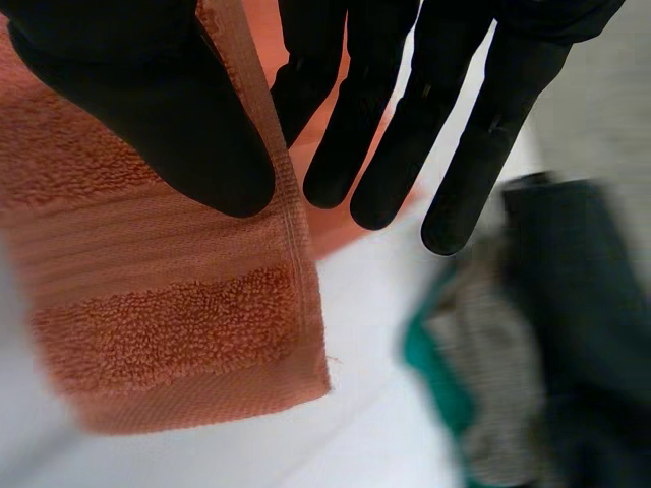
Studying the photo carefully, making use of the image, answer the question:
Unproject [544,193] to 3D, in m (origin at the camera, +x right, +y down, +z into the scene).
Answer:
(0.127, -0.027, 0.226)

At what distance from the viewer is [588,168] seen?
573mm

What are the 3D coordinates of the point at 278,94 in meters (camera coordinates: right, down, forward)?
(-0.014, -0.048, 0.130)

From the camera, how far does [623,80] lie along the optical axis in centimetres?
51.9

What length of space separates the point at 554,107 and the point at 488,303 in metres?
0.460

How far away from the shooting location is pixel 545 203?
22.7 cm

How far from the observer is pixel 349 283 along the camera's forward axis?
11.12 inches

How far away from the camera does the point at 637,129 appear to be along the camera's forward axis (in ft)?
1.717

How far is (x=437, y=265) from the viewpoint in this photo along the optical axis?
0.347 metres

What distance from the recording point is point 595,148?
559 millimetres

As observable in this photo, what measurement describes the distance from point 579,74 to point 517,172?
16.5 cm

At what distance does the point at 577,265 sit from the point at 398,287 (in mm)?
128

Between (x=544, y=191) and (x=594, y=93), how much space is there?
43.7cm

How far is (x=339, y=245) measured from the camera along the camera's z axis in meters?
0.278

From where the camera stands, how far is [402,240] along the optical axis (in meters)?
0.328

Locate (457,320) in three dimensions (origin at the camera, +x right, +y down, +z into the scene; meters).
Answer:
(0.091, 0.054, 0.271)
